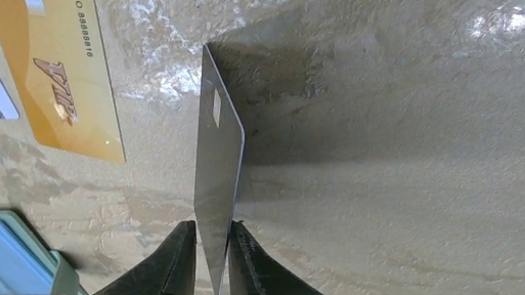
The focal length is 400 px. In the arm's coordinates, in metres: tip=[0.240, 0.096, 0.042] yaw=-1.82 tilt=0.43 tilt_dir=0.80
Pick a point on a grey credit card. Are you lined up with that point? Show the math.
Grey credit card: pixel (220, 141)
Spot straight below the gripper: (241, 174)
Gap right in the image ≈ -0.003 m
Gap up in the image ≈ 0.027 m
Image right, in the arm's axes = (cos(yaw), sin(yaw)) = (cos(-1.82), sin(-1.82)) = (-0.247, -0.969)
Image up, in the arm's axes = (-sin(yaw), cos(yaw)) = (0.969, -0.247)
Move = gap right × image right + gap up × image up = -0.003 × (-0.247, -0.969) + 0.027 × (0.969, -0.247) = (0.027, -0.004) m
Goal = tip + move = (0.240, 0.096) + (0.027, -0.004) = (0.267, 0.092) m
Distance to move = √(0.027² + (-0.004)²) = 0.027 m
Lined up (within 0.02 m)? 0.027 ≥ 0.02, so no
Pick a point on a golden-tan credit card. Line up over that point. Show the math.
Golden-tan credit card: pixel (43, 13)
Spot straight below the gripper: (241, 174)
Gap right in the image ≈ -0.084 m
Gap up in the image ≈ 0.060 m
Image right, in the arm's axes = (cos(yaw), sin(yaw)) = (cos(-1.82), sin(-1.82)) = (-0.247, -0.969)
Image up, in the arm's axes = (-sin(yaw), cos(yaw)) = (0.969, -0.247)
Move = gap right × image right + gap up × image up = -0.084 × (-0.247, -0.969) + 0.060 × (0.969, -0.247) = (0.079, 0.067) m
Goal = tip + move = (0.240, 0.096) + (0.079, 0.067) = (0.319, 0.163) m
Distance to move = √(0.079² + 0.067²) = 0.104 m
Already lined up (within 0.02 m)? 0.104 ≥ 0.02, so no
